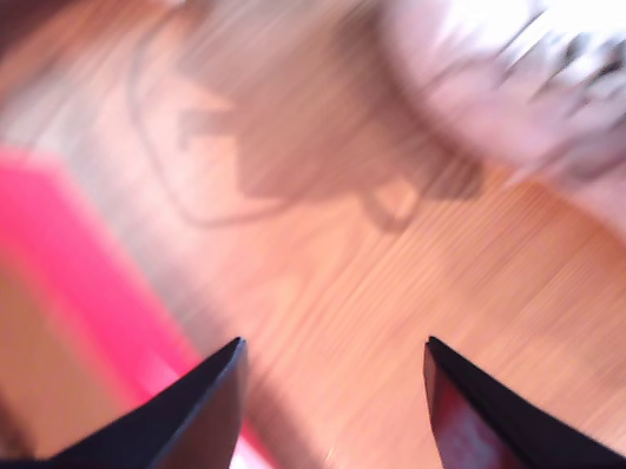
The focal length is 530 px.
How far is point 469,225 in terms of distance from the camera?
0.956ft

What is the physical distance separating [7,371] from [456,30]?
290 mm

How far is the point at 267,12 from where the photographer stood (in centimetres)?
30.3

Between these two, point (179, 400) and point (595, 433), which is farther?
point (595, 433)

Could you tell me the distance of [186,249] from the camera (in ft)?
0.992

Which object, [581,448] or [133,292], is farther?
[133,292]

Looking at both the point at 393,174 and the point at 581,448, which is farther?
the point at 393,174

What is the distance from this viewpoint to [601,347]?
0.934 ft

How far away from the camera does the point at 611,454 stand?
0.261 feet

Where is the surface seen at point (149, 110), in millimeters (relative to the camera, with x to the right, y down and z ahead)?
(-92, -70, 306)

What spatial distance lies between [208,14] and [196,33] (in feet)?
0.041

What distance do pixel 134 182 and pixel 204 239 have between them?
51mm

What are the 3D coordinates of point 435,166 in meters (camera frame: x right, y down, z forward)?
(0.067, -0.037, 0.294)

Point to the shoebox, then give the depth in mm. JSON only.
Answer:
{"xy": [48, 251], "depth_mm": 296}

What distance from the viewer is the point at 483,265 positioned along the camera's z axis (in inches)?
11.42

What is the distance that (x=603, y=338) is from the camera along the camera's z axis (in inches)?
11.21

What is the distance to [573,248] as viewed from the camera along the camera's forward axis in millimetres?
287

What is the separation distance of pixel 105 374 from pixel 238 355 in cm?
20.3
